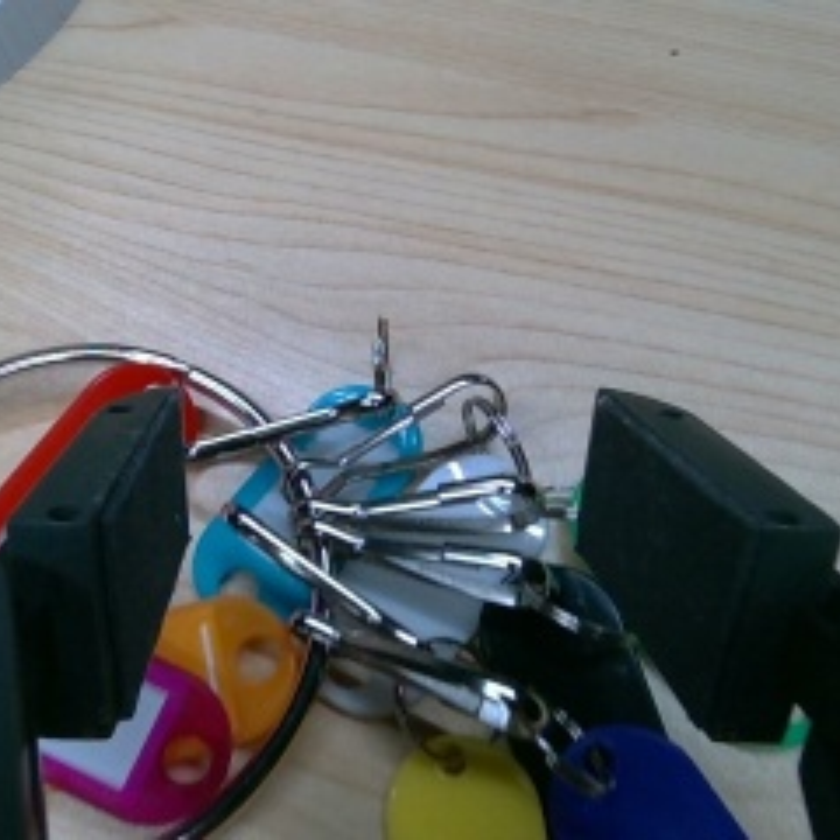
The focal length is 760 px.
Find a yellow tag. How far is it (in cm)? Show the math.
Location: (477, 803)
Opposite edges: (393, 787), (533, 787)
Size in pixels = 533 - 393 = 140 px
Physical size ≈ 1.9 cm
Depth = focal length * physical size / size in pixels = 760 * 1.9 / 140 = 10.3 cm
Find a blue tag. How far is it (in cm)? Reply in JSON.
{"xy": [656, 803], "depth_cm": 9.9}
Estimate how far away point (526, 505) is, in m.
0.11
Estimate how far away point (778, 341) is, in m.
0.14
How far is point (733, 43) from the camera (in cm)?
17.4
